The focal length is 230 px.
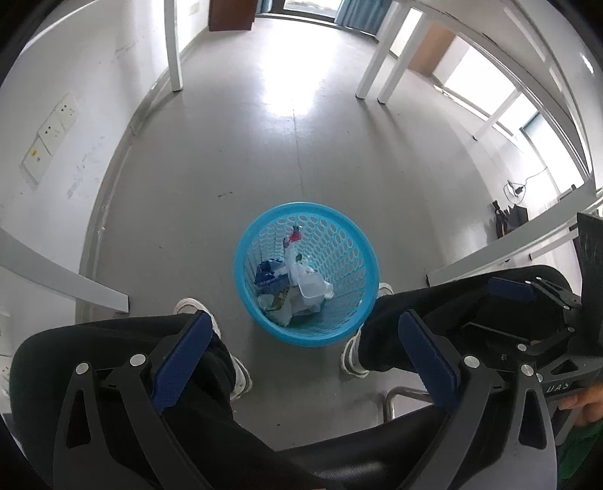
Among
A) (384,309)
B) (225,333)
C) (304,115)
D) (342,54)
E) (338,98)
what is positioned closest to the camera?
(384,309)

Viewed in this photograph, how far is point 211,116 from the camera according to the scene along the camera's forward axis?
82.4 centimetres

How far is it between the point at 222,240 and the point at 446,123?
5.749 feet

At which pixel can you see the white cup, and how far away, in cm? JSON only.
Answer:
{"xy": [311, 288], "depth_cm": 55.3}

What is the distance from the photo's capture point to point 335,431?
19.99 inches

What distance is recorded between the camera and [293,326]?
58.1 cm

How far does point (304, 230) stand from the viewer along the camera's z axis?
0.526 m

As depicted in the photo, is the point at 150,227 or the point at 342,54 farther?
the point at 342,54

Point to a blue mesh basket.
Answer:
(241, 264)

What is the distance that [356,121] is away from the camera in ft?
3.284

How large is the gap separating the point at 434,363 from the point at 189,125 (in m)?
1.056

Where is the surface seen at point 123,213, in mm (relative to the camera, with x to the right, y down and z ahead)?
(-609, -125, 597)

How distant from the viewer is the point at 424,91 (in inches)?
58.78

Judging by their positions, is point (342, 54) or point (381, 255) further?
point (342, 54)

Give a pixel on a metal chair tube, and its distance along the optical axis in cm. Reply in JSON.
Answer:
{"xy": [390, 399], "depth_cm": 54.6}

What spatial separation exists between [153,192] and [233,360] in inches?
23.43

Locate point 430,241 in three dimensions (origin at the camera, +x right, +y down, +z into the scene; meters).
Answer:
(0.495, -0.034, 0.818)

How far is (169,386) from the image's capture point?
2.56 inches

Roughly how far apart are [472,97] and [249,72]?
7.915 feet

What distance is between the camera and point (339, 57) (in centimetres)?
134.7
